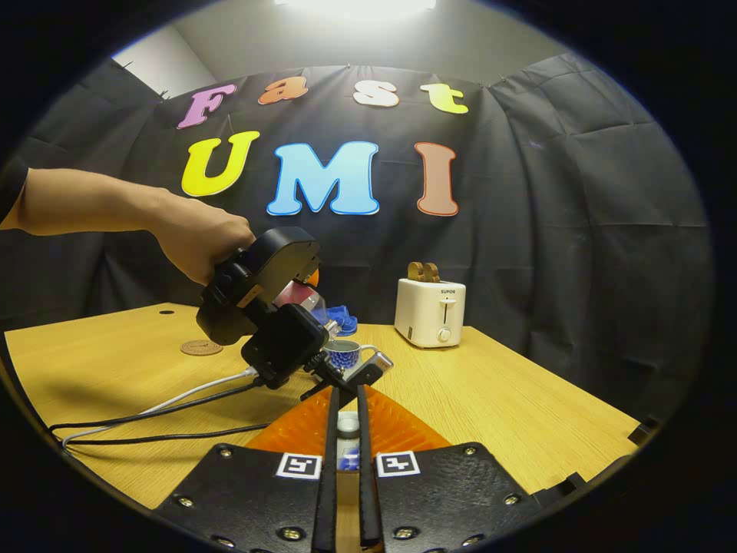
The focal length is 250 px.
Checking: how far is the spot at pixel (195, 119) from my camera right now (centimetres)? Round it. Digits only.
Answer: 66
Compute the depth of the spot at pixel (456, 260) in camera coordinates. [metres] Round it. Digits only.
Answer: 0.77
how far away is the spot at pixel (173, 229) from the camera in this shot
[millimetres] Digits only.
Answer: 152
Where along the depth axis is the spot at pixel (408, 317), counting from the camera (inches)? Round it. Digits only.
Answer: 23
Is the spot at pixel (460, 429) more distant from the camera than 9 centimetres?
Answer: Yes
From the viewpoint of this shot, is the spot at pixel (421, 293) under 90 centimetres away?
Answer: Yes
